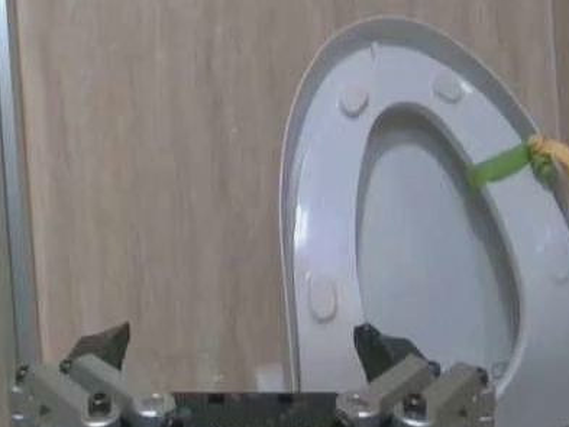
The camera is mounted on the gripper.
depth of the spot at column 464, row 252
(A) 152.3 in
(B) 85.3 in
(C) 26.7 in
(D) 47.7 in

(C) 26.7 in

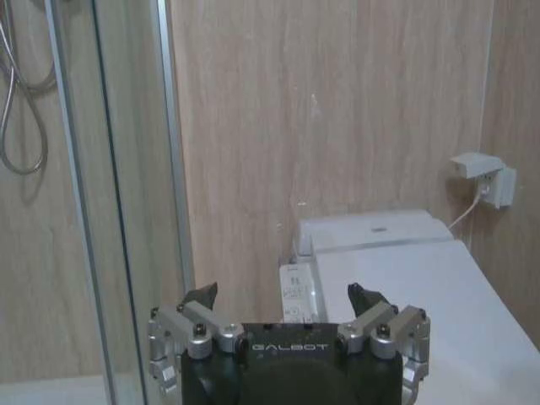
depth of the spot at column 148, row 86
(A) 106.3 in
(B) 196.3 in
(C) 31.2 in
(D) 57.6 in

(C) 31.2 in

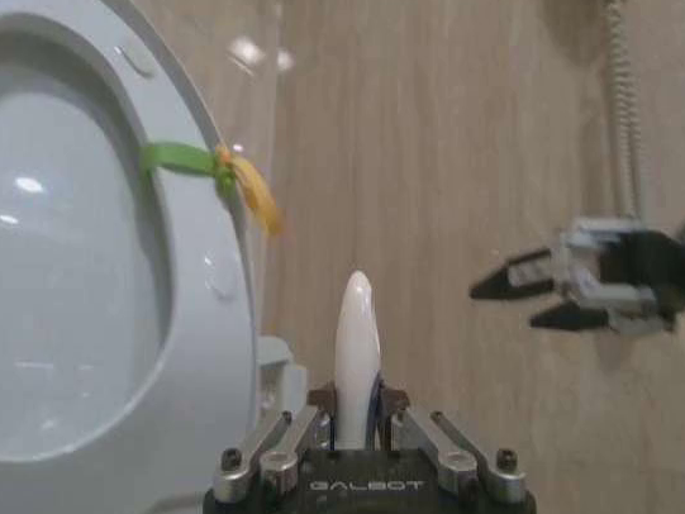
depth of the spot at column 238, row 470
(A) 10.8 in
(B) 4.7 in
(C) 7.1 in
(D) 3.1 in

(B) 4.7 in

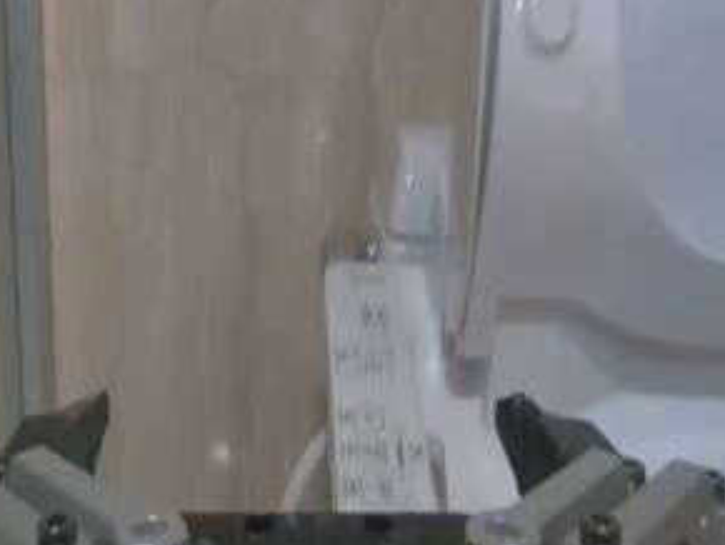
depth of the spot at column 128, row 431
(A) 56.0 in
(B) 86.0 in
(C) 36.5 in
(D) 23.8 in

(C) 36.5 in

